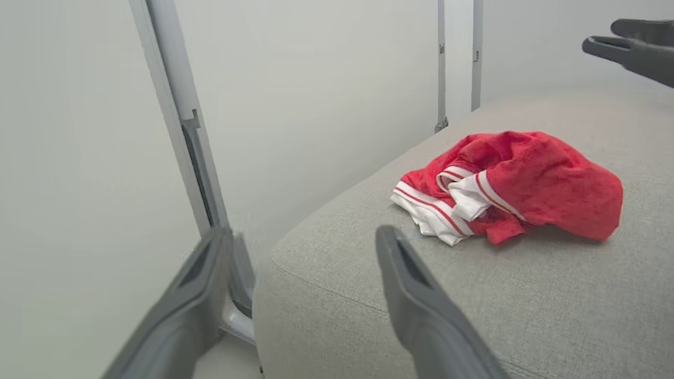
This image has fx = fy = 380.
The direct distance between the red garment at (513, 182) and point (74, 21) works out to 0.595 m.
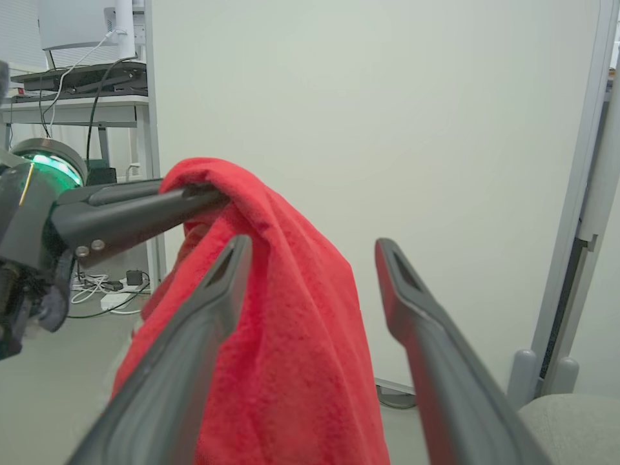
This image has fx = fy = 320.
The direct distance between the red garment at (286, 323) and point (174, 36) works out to 0.900 m.
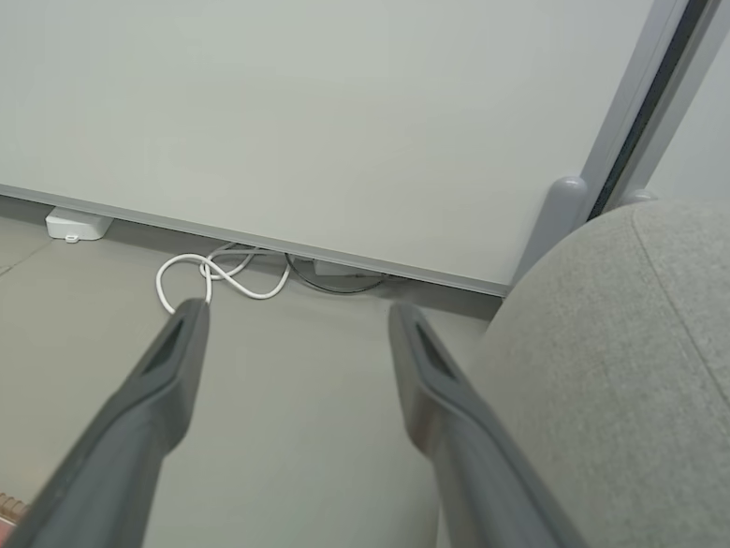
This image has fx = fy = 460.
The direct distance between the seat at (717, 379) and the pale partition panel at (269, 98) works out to 0.524 m.
